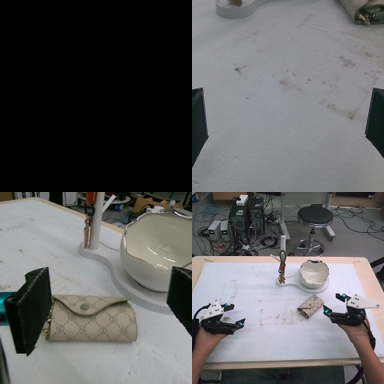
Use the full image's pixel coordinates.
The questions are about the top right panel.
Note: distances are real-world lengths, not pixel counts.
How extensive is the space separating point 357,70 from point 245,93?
11.7 centimetres

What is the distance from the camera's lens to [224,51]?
0.243 metres

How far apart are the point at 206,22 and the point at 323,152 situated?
0.796 ft

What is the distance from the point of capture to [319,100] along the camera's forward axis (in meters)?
0.194

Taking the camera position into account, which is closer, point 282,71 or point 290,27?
point 282,71

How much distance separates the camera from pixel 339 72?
22.5cm

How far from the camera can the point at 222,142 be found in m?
0.157

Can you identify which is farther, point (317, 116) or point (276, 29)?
point (276, 29)

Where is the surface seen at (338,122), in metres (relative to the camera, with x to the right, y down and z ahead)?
(0.040, 0.022, 0.178)

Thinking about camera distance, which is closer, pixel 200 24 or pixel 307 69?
pixel 307 69

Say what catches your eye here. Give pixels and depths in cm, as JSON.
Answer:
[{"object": "pouch", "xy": [366, 2], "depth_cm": 29.1}]

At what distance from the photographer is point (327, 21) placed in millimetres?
306

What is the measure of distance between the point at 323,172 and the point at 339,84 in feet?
0.309

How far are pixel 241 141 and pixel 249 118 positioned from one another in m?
0.023

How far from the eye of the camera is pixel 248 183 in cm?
13.7

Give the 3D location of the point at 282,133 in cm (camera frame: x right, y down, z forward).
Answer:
(-0.5, 2.9, 16.7)

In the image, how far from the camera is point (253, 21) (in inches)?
11.78

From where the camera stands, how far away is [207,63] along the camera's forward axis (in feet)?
0.741
